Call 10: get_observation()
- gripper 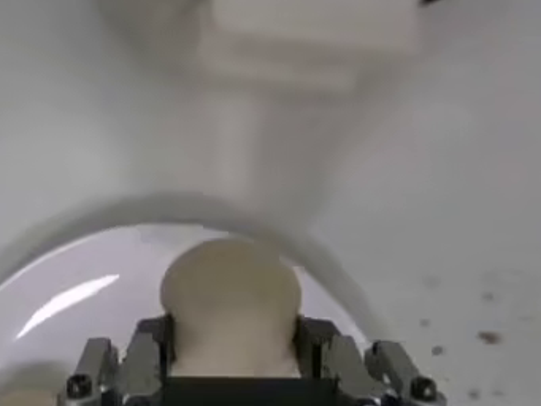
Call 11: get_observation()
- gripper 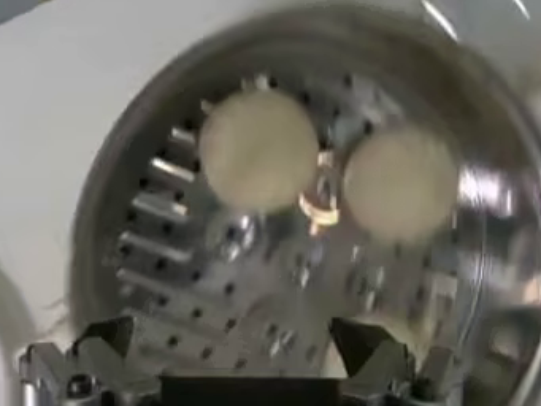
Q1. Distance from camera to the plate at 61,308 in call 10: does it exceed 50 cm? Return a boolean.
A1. False

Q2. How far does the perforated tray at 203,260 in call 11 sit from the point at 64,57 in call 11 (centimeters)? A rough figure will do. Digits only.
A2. 24

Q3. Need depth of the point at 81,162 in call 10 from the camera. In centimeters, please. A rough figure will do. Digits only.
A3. 36

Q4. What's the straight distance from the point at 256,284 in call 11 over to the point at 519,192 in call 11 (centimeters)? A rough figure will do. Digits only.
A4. 18

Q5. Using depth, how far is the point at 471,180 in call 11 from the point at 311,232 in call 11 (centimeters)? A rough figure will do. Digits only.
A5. 12

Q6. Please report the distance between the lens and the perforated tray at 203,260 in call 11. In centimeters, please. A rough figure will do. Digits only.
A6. 34

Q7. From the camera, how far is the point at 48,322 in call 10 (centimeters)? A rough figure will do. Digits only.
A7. 33

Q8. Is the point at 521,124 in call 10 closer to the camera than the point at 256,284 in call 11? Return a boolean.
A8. False

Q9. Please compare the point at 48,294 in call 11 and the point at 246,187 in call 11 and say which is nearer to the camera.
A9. point at 246,187 in call 11

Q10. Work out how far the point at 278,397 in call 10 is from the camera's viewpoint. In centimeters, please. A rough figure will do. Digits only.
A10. 15

